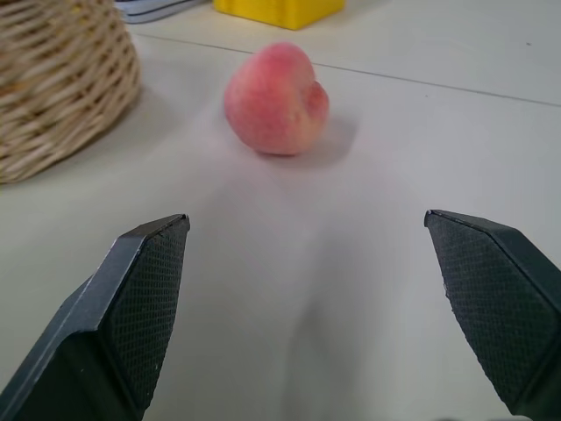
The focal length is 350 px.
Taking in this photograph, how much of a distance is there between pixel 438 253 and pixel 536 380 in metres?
0.041

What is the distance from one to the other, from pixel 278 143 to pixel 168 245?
12.8 cm

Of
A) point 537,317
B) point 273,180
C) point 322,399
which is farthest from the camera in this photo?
point 273,180

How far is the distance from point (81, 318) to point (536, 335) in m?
0.079

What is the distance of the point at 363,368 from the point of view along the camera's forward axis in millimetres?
129

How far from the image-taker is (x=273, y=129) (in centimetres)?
19.7

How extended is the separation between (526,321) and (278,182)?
0.153 meters

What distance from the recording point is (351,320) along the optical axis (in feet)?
0.468

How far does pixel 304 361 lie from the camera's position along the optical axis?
133 millimetres

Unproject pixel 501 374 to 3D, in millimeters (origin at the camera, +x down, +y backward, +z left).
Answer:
(34, -70, -47)

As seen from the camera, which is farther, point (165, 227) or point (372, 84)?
point (372, 84)

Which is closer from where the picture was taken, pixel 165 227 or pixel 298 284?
pixel 165 227

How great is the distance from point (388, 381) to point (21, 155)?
0.222 m

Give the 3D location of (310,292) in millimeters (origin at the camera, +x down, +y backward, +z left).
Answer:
(36, -152, -16)

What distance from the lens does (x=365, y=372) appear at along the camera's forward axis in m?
0.128

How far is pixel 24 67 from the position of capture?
17.8 cm

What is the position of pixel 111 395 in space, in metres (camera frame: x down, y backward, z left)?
(0.033, -0.061, 0.029)

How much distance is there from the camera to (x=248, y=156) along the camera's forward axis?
223mm

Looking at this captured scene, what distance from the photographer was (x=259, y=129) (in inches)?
7.84

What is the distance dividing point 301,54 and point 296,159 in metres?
0.061

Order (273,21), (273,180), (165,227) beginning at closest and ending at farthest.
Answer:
(165,227) < (273,180) < (273,21)

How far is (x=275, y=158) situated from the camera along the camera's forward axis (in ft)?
0.723
